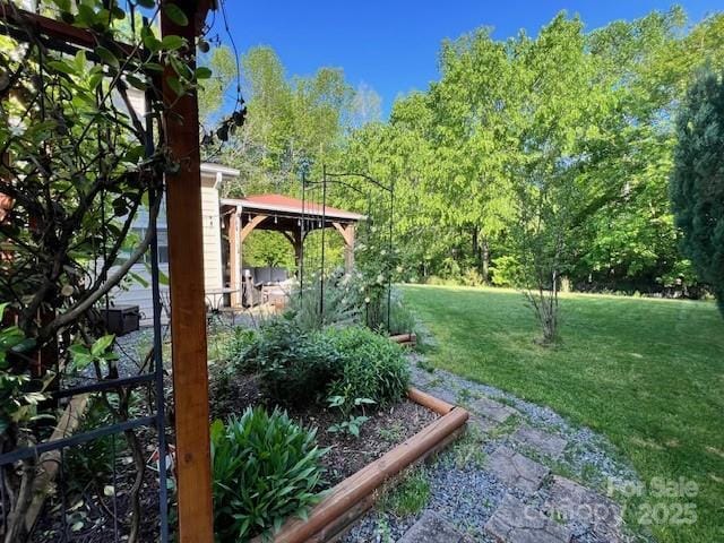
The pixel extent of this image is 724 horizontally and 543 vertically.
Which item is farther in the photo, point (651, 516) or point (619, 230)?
point (619, 230)

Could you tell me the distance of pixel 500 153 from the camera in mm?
13555

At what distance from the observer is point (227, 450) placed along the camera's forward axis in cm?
149

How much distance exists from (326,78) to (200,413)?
17.5 meters

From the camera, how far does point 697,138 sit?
2.91 metres

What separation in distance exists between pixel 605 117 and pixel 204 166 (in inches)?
498

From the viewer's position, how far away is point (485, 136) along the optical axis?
1361 centimetres

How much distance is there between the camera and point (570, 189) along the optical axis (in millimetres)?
4359

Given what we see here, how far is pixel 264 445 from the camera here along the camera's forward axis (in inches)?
62.7

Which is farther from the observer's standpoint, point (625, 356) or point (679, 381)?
point (625, 356)

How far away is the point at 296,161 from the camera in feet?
48.4

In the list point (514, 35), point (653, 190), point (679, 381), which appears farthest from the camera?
point (514, 35)

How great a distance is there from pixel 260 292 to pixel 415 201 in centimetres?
928

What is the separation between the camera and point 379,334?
3715mm

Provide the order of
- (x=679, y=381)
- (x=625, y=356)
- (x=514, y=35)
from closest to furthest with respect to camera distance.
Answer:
(x=679, y=381) < (x=625, y=356) < (x=514, y=35)

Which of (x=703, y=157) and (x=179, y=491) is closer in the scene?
(x=179, y=491)

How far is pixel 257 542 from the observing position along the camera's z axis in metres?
1.31

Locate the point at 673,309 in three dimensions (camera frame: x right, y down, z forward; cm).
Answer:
(690, 84, 756)

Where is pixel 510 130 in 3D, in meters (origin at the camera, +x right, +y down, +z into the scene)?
(5.91, -5.60, 13.56)

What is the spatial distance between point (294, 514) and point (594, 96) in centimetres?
1454

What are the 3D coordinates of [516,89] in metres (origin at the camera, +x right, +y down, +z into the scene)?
(5.94, -6.98, 13.12)

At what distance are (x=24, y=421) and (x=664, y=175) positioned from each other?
46.2 ft
